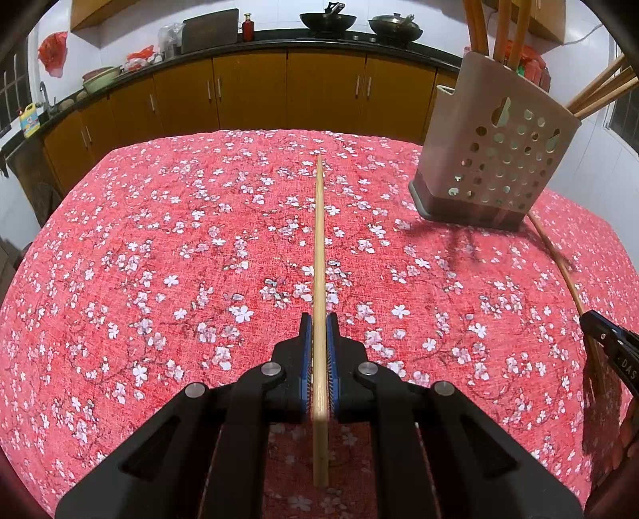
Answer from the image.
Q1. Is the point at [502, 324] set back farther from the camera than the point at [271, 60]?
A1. No

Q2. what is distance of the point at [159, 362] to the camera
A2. 11cm

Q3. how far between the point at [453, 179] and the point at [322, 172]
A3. 12cm

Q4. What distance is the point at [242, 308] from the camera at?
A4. 13cm

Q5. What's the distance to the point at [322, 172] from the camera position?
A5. 23cm

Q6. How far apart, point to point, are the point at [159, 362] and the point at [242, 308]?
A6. 6cm

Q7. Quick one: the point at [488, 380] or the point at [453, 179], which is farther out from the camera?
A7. The point at [453, 179]

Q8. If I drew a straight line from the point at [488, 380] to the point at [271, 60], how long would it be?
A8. 132cm

